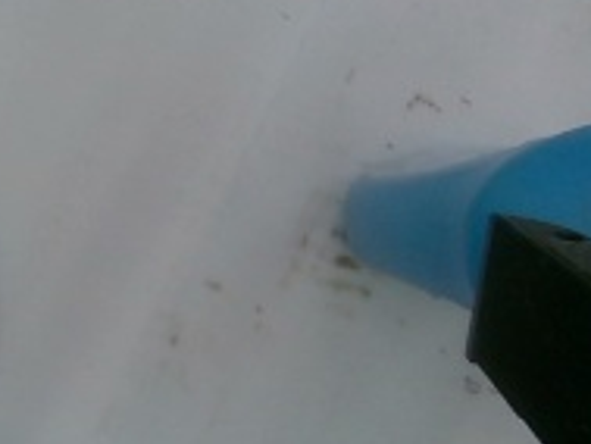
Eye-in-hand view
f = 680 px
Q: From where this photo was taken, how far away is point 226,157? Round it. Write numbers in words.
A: Thirty-one centimetres.
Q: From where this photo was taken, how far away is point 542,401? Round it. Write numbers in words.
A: Ten centimetres.
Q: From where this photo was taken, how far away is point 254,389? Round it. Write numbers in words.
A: Thirty-two centimetres.
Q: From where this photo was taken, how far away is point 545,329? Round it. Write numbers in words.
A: Nine centimetres.
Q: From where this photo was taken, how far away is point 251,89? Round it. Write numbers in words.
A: Thirty-one centimetres.
